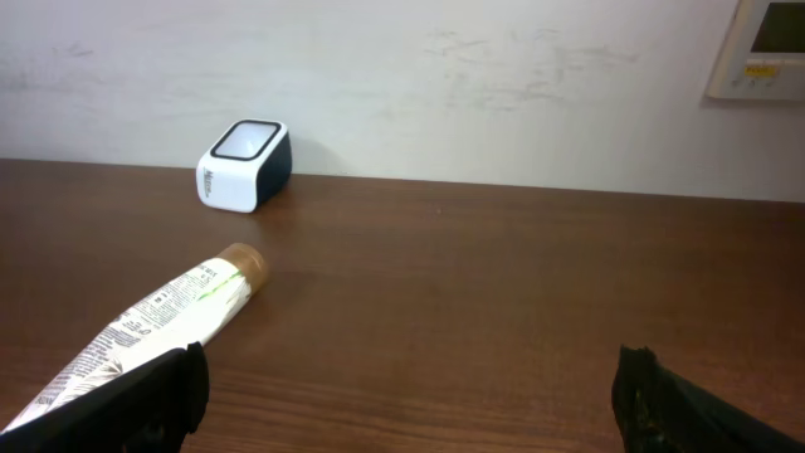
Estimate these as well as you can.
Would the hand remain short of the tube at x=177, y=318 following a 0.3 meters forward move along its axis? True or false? false
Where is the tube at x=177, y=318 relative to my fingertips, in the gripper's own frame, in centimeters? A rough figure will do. 16 centimeters to the left, then 12 centimeters down, then 17 centimeters forward
